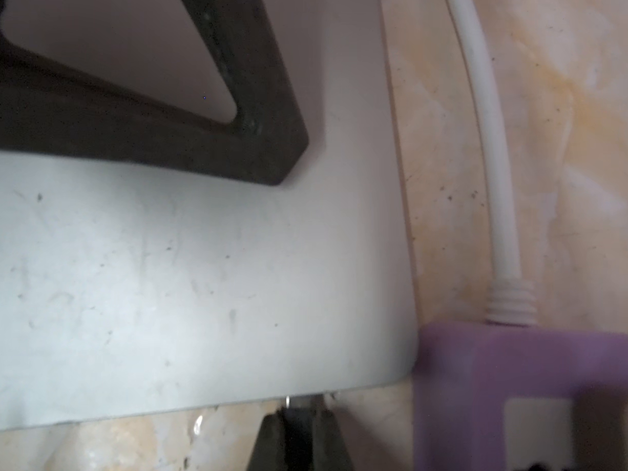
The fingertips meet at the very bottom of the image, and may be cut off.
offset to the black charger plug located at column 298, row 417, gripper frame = right: 0.0 centimetres; up: 0.6 centimetres; forward: 0.4 centimetres
